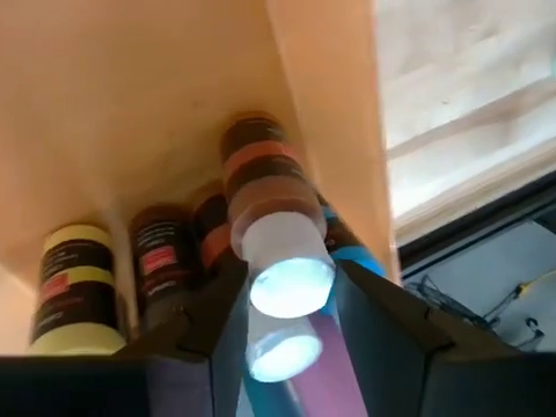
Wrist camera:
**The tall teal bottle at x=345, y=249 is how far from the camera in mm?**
The camera is 164 millimeters from the tall teal bottle at x=345, y=249.

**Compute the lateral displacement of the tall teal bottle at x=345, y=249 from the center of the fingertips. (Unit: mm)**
26 millimeters right, approximately.

